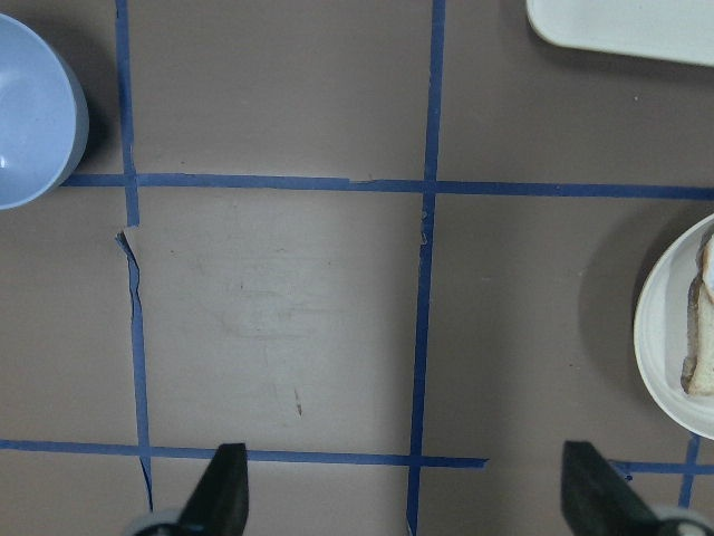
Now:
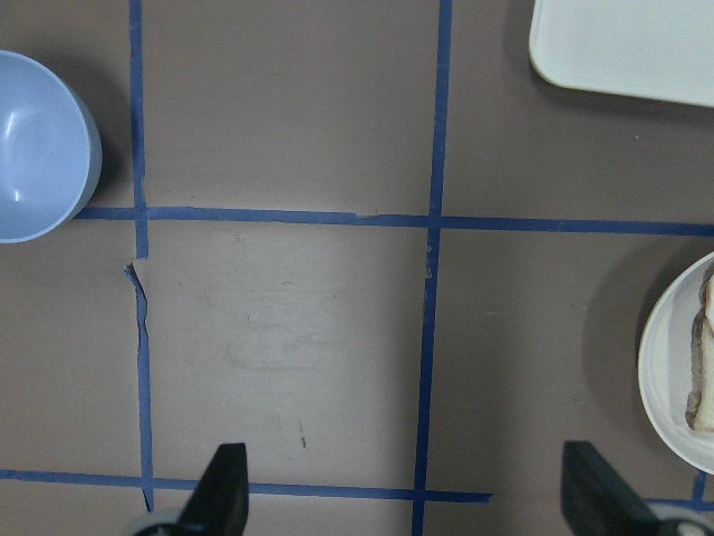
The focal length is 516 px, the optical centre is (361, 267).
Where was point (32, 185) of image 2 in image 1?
[17, 151]
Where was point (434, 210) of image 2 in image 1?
[429, 175]
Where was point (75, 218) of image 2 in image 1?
[62, 185]
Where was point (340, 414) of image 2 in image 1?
[336, 382]
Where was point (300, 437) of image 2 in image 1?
[296, 404]
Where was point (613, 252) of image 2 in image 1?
[610, 217]
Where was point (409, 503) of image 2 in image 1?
[405, 468]
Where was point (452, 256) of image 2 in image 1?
[447, 221]
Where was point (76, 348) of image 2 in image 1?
[68, 318]
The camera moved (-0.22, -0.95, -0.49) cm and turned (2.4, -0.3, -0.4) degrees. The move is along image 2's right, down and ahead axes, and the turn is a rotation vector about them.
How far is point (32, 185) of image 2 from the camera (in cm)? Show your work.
Same point in image 1: (17, 151)
Lens distortion: small
Corrected for the turn = (17, 151) rotated by (-2.4, 0.3, 0.4) degrees = (25, 172)
Shift in y = 172 − 185 = -13 px
Pixels from centre = 172 − 267 = -95 px
Depth = (focal length × move down − pixels from centre × move ahead) / shift = (516 × (-0.95) − (-95) × (-0.49)) / (-13) = (-490.2 − 46.55) / (-13) = -536.75 / (-13) = 41.3 cm
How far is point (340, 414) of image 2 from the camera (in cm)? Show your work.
Same point in image 1: (336, 382)
Lens distortion: small
Corrected for the turn = (336, 382) rotated by (-2.4, 0.3, 0.4) degrees = (338, 405)
Shift in y = 405 − 414 = -9 px, too small to triangulate
Depth ≈ 44.7 cm
